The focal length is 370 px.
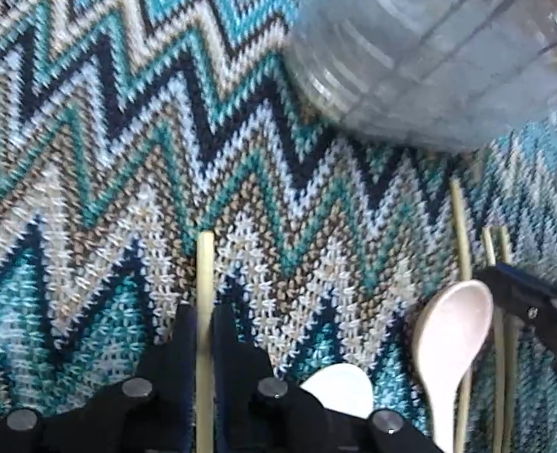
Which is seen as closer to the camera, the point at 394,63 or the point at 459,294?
the point at 394,63

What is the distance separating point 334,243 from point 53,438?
0.435ft

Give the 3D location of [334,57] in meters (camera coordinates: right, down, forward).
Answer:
(0.026, -0.070, 0.144)

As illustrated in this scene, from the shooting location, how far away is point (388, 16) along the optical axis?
0.368 ft

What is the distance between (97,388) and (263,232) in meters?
0.090

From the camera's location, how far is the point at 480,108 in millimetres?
152

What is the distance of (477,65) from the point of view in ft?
0.394

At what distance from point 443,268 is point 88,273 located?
17.0 centimetres

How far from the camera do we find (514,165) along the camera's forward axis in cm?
23.6

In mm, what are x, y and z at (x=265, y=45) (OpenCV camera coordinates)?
(-4, -94, 178)

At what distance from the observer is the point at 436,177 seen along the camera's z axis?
0.198m

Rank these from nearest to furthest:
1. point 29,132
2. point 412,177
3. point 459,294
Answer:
point 29,132, point 459,294, point 412,177

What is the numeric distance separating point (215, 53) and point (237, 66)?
13 millimetres

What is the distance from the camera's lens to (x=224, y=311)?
121 millimetres

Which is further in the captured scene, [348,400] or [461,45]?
[348,400]

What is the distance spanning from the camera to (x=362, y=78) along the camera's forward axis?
0.470ft

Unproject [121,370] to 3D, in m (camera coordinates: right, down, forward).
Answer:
(-0.056, 0.054, 0.121)

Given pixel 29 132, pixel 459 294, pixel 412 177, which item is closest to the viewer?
pixel 29 132

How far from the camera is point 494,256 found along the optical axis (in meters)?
0.204

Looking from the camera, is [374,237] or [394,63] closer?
[394,63]

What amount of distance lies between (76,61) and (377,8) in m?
0.130

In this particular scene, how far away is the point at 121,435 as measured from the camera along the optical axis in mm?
61

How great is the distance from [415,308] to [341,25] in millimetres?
132
